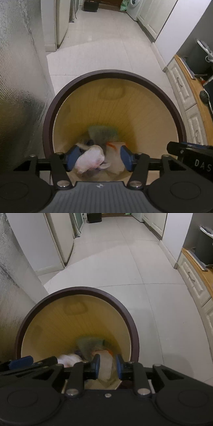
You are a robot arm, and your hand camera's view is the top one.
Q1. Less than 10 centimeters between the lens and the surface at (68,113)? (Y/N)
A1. N

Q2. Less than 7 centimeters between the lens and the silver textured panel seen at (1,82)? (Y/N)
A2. N

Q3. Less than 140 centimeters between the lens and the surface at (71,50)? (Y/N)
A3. Y

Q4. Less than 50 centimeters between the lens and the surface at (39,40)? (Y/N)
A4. Y

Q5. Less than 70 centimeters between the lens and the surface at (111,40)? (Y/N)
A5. N

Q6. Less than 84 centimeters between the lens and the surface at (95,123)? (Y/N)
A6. Y

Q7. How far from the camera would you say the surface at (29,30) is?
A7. The surface at (29,30) sits about 18.2 centimeters away.

